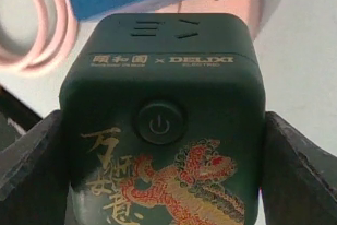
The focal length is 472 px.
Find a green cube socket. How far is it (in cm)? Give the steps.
Location: (170, 73)
Edges: (63, 125), (264, 125)
Apparent size = 264 − 63 = 201 px
True size ≈ 5.4 cm
Distance = focal length × true size / apparent size = 472 × 5.4 / 201 = 12.7 cm
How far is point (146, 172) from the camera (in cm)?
13.2
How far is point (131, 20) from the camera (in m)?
0.17
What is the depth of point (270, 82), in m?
0.30
